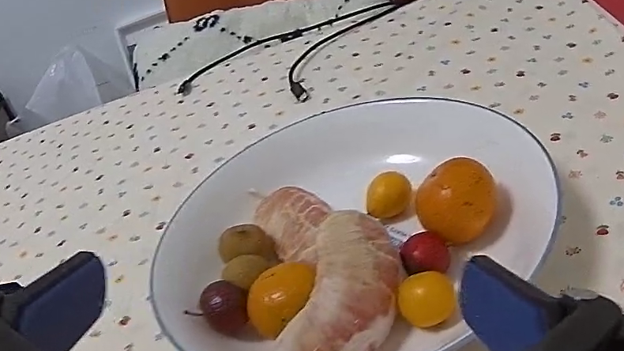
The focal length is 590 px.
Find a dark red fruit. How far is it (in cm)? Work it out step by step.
Pixel: (422, 254)
Edges: (399, 253), (449, 250)
Size in the image = √((449 − 399)² + (253 − 250)²) = 50 px
Actual size ≈ 2.4 cm
Depth = focal length × actual size / size in the image = 590 × 2.4 / 50 = 28.3 cm
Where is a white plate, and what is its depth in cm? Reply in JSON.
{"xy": [331, 154], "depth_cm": 36.5}
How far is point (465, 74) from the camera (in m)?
0.439
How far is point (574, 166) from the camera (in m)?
0.308
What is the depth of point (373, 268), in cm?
25.4
